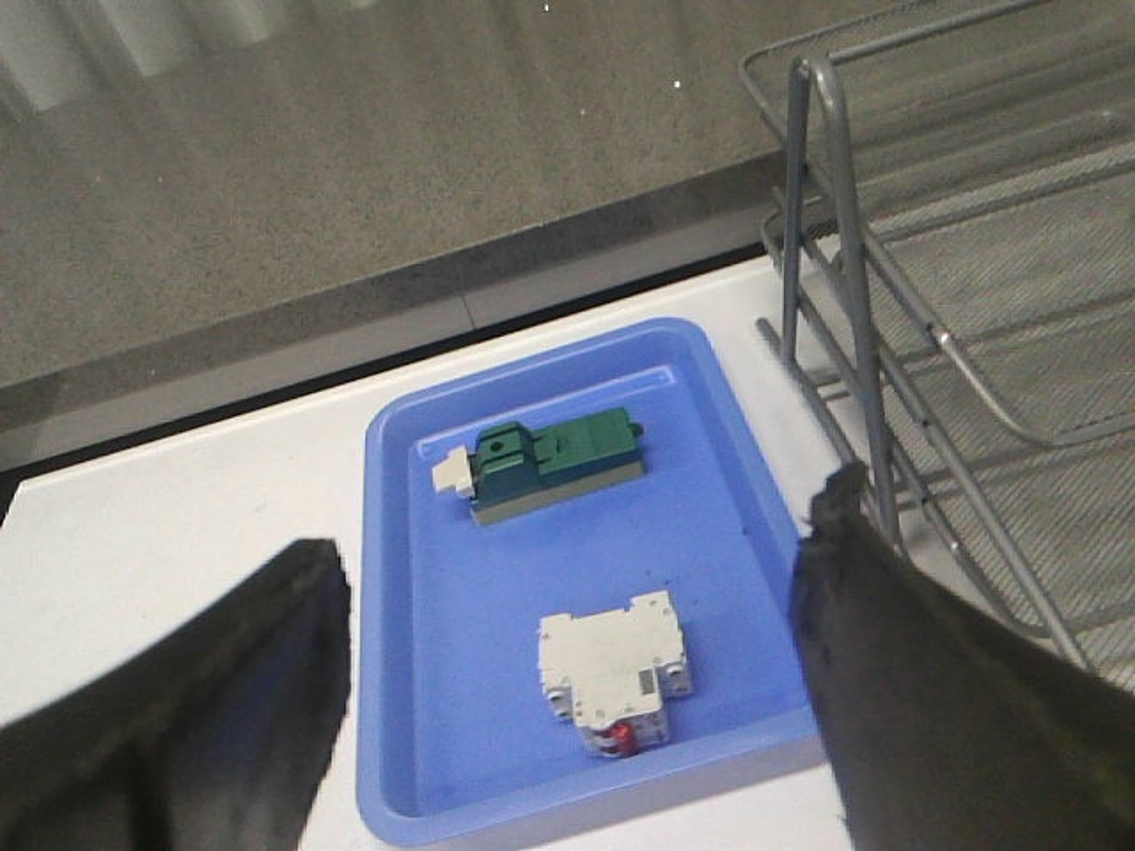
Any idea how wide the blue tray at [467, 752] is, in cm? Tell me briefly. The physical width of the blue tray at [467, 752] comes out to 25.8 cm.
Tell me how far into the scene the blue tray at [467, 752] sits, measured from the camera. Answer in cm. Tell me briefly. In camera coordinates, the blue tray at [467, 752] has a depth of 47.4 cm.
